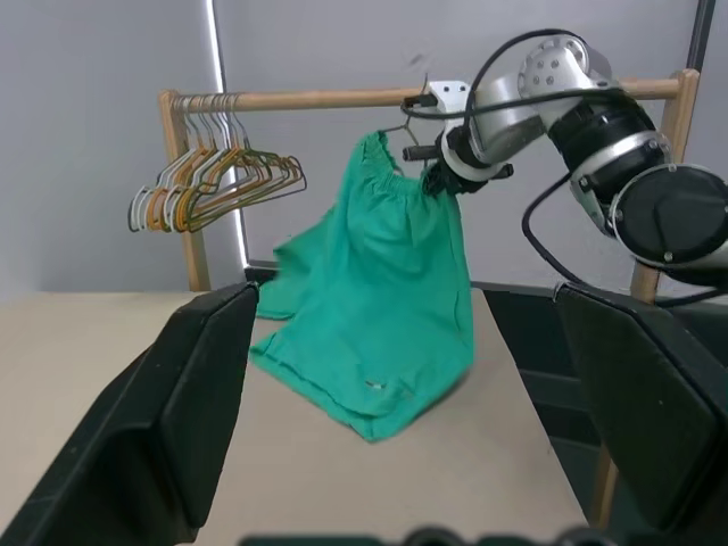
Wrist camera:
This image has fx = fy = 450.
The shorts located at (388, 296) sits 57 cm from the camera.
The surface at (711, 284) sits 28 cm from the camera.
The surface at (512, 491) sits 34 cm from the camera.
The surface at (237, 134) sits 71 cm from the camera.
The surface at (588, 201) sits 32 cm from the camera.
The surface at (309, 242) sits 64 cm from the camera.
